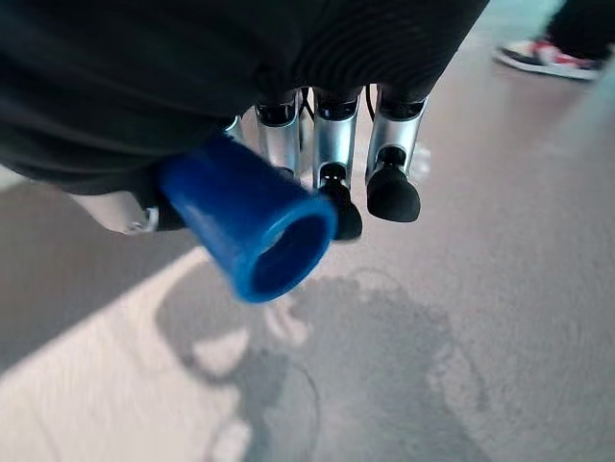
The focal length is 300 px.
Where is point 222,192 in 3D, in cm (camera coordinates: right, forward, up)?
(-1.9, 8.3, 1.5)

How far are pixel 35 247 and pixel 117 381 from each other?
232 mm

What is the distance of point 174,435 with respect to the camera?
346mm

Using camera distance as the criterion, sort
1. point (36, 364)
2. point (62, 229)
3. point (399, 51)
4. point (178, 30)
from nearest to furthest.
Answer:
point (178, 30) → point (399, 51) → point (36, 364) → point (62, 229)

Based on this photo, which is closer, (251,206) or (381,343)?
(251,206)

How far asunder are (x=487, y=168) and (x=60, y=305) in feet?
2.465

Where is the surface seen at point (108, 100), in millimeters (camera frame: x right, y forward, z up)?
(-34, 56, 27)

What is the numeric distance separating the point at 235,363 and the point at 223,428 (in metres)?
0.072

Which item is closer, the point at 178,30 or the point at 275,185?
the point at 178,30

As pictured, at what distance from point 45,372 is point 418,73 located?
0.473m

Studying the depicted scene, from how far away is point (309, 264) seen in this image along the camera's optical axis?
0.411 ft

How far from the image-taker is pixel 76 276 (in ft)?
1.371

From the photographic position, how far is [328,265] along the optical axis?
0.468 meters

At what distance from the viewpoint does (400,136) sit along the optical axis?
5.11 inches

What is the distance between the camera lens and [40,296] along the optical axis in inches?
15.76

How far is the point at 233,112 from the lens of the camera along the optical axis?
0.071 m

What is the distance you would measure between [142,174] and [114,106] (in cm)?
3.0

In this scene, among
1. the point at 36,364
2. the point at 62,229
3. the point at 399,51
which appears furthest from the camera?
the point at 62,229

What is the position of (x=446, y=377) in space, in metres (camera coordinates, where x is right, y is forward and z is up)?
(0.202, 0.403, -0.174)

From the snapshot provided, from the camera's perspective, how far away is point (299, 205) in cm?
8.1

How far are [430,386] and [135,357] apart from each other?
0.378 metres

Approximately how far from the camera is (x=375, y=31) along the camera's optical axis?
0.071 meters
